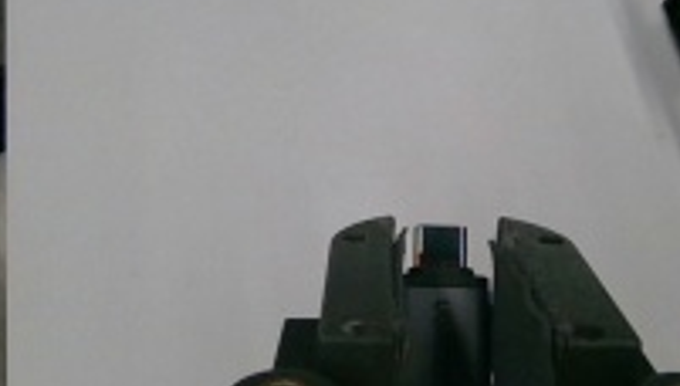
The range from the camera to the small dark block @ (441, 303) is 9 centimeters.
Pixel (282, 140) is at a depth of 20 centimeters.
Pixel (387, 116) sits 20 centimeters from the camera.
